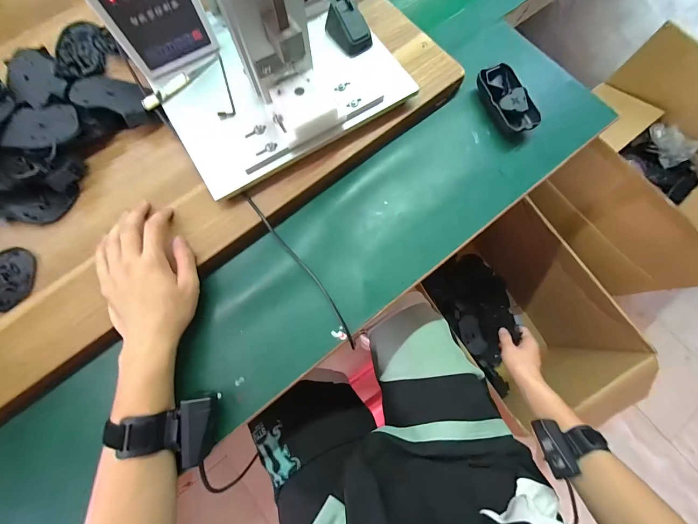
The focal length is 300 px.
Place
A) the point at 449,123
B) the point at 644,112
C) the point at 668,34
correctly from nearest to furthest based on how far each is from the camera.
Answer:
the point at 449,123 → the point at 668,34 → the point at 644,112

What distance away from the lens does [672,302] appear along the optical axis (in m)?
1.131

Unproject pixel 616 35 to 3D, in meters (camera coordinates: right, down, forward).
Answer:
(0.725, -0.613, 0.815)

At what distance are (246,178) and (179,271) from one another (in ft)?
0.445

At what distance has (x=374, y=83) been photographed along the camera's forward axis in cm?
39.1

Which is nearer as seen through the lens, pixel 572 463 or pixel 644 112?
pixel 572 463

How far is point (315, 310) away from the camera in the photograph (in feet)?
1.387

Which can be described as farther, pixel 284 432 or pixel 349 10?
pixel 284 432

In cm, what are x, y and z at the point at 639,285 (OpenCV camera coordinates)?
(72.5, 5.9, 75.4)

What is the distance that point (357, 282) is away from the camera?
1.289 feet

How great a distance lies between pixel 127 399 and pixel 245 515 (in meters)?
0.968

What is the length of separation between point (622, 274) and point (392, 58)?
0.799m

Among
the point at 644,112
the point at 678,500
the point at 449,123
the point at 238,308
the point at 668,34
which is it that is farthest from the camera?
the point at 678,500

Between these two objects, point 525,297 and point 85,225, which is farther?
point 525,297

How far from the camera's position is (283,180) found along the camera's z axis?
398mm

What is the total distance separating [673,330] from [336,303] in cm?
146.0

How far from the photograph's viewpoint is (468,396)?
0.533m

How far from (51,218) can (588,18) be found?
4.319 ft

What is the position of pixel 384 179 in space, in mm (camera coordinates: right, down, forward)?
(50, -115, 418)

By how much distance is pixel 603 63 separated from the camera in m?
0.881

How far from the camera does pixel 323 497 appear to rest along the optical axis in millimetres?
439

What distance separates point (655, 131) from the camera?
795 mm

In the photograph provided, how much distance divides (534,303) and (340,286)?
93.2 centimetres
